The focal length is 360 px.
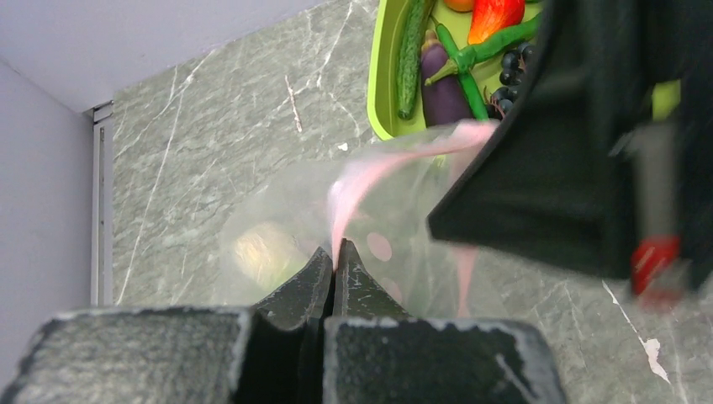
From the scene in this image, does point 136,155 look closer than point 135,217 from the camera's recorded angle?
No

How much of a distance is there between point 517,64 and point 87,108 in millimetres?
658

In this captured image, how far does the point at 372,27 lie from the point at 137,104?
380 millimetres

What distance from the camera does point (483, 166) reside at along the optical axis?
13.4 centimetres

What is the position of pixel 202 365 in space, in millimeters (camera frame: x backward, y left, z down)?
(-31, 13, 14)

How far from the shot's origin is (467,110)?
0.375 meters

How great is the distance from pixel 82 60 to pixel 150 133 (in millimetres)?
150

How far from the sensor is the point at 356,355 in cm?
3.2

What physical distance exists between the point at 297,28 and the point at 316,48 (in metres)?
0.060

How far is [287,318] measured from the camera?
0.073m

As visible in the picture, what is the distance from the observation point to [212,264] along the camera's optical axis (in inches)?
16.58

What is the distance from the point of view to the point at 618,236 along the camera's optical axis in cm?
10.2

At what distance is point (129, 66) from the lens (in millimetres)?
560

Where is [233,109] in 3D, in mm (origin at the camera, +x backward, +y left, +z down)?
(-512, 173, -133)

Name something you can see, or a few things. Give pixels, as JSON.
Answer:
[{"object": "pink zipper", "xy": [369, 167]}]

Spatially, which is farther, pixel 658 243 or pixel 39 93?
pixel 39 93

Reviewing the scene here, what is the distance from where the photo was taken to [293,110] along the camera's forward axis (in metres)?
0.487
